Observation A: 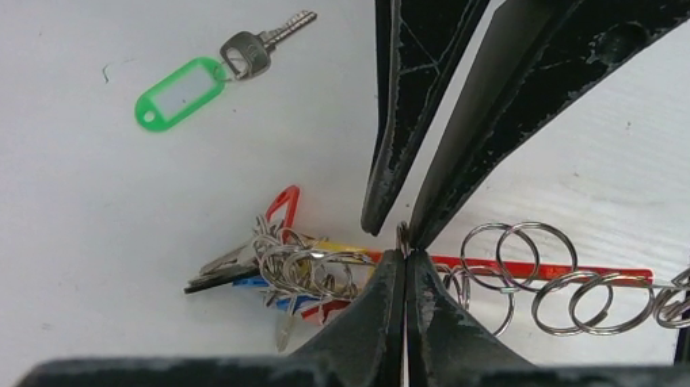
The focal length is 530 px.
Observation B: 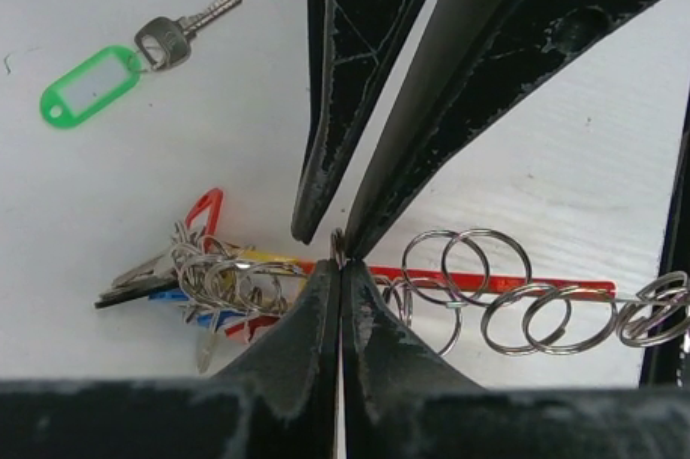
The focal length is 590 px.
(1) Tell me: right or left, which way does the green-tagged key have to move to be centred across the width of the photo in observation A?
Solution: right
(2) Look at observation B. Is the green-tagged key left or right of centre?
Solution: left
